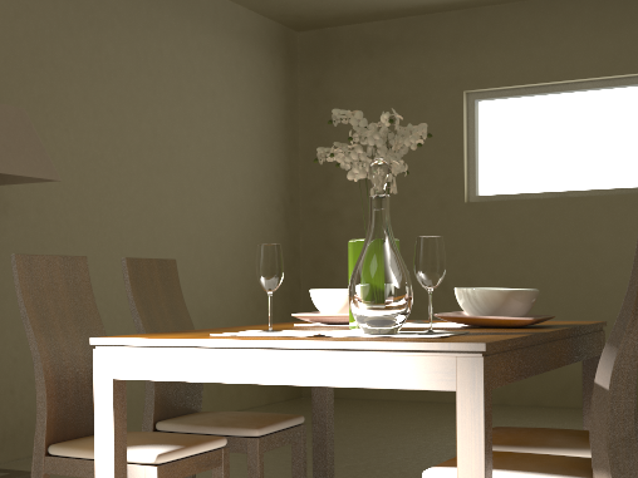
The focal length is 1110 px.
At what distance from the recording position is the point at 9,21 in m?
5.85

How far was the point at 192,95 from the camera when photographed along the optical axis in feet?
25.0

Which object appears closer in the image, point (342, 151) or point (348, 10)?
point (342, 151)

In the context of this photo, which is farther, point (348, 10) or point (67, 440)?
point (348, 10)

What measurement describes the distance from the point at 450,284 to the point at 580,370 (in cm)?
115

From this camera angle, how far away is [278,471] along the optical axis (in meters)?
5.47

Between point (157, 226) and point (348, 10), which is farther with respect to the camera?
point (348, 10)

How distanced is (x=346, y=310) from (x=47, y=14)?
11.5 ft

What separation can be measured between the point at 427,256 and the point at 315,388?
141 centimetres

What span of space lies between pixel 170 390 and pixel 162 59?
13.1ft

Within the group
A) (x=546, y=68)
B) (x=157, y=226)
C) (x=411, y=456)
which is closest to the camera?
(x=411, y=456)

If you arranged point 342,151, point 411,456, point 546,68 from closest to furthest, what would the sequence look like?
point 342,151 → point 411,456 → point 546,68

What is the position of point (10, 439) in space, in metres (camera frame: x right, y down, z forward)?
(-1.63, 1.06, 5.72)

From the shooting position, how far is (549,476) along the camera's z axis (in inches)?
101

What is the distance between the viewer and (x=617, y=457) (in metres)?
2.59

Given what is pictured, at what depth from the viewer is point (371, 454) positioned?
6.01 meters

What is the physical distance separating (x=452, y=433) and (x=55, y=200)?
2787 mm

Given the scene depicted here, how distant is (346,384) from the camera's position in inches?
97.6

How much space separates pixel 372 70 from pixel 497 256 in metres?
1.78

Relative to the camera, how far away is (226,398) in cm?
793

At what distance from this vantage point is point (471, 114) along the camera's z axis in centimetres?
874

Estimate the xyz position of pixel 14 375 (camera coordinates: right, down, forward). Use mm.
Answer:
(-1616, 726, 5769)

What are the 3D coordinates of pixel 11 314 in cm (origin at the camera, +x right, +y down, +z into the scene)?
(-163, 40, 577)
